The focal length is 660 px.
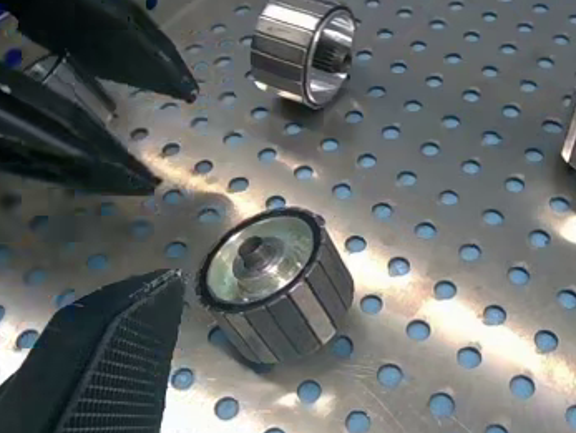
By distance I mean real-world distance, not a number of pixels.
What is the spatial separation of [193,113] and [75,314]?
178mm

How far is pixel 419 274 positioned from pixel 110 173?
0.095 metres

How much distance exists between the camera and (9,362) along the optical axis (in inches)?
7.54

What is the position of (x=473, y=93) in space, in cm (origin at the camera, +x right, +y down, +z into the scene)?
(7.1, -4.7, 24.7)

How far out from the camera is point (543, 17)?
0.270m

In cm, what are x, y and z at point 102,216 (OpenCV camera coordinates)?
(-6.2, 0.0, 22.2)

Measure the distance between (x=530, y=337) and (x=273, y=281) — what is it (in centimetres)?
7.7

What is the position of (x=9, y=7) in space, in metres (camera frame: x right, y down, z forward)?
(-0.082, -0.061, 0.195)

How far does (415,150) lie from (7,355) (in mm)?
146

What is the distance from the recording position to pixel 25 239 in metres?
0.218

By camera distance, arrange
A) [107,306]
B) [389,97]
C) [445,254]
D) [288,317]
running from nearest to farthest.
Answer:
[107,306], [288,317], [445,254], [389,97]

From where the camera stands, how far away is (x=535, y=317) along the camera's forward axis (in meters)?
0.187

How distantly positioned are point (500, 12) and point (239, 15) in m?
0.112

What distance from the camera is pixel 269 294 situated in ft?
0.533

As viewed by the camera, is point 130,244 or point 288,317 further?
point 130,244

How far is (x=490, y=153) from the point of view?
8.92 inches

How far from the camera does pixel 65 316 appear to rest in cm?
7.9

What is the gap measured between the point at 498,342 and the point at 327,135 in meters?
0.098

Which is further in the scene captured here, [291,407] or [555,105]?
[555,105]

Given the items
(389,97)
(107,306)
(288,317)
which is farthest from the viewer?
(389,97)

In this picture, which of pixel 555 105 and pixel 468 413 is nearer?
pixel 468 413

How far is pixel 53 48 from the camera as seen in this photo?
0.664 feet

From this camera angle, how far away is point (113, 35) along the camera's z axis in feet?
0.636
